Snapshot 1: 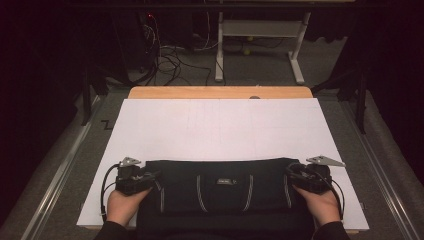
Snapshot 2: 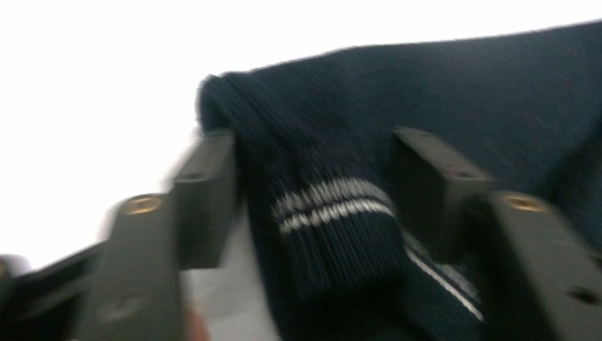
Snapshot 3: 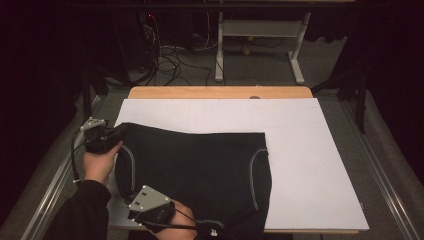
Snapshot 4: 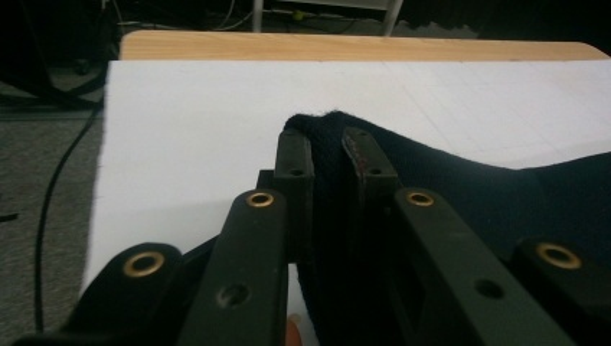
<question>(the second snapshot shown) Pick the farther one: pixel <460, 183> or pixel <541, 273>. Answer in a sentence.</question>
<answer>Pixel <460, 183> is more distant.</answer>
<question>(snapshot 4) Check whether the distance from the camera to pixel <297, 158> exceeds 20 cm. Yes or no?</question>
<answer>no</answer>
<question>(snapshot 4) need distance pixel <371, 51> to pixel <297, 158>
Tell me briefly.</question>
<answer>Somewhere around 37 cm.</answer>
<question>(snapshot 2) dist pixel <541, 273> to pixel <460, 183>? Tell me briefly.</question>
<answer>Close to 3 cm.</answer>
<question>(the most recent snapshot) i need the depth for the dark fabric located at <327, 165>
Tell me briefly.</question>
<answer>10 cm, roughly.</answer>
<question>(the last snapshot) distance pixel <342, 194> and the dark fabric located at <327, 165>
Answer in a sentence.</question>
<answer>I'd say 1 cm.</answer>
